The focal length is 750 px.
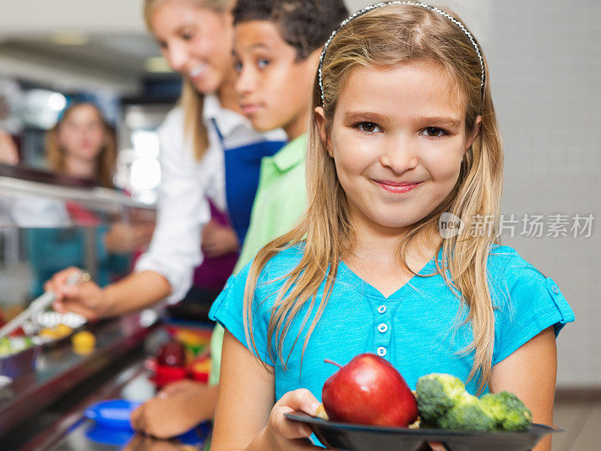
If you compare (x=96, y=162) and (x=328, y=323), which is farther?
(x=96, y=162)

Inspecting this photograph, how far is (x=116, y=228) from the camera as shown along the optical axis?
310 centimetres

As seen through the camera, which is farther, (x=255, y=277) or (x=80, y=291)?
(x=80, y=291)

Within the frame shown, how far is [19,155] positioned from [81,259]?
7.45 meters

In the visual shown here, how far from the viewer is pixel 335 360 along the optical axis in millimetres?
1022

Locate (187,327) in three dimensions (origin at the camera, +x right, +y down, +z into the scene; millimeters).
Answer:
(-460, 416, 3036)

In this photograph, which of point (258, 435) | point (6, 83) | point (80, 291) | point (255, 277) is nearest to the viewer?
point (258, 435)

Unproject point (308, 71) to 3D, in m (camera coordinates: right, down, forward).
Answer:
(0.02, -0.31, 1.51)

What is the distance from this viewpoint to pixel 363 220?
108 cm

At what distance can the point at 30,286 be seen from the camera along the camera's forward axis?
2753 millimetres

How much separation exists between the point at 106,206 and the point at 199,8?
1012 millimetres

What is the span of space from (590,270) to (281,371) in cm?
48

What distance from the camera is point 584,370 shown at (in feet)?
3.70

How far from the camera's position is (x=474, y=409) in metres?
0.74

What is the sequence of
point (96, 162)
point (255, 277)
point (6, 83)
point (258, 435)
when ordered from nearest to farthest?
point (258, 435), point (255, 277), point (96, 162), point (6, 83)

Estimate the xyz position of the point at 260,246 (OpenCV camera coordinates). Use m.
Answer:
(-0.07, 0.04, 1.37)

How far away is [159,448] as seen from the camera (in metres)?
1.70

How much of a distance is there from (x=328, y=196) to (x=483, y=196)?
8.9 inches

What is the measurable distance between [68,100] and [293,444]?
1076cm

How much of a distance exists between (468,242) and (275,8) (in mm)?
707

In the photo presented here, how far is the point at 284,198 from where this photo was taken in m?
1.35

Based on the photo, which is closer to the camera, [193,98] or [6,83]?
[193,98]

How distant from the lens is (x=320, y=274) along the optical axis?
106 cm
